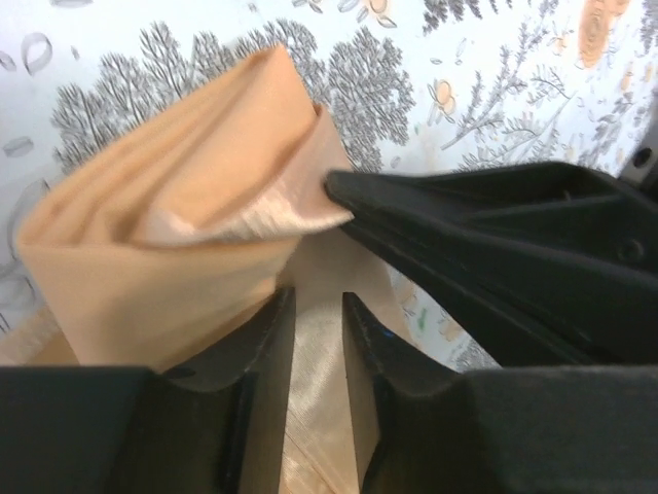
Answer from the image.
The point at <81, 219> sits 0.097 meters from the camera.
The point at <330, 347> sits 0.173 meters from the camera.
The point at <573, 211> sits 0.107 meters from the camera.
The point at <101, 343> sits 0.101 meters from the camera.
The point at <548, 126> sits 0.248 meters from the camera.
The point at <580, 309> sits 0.085 meters from the camera.
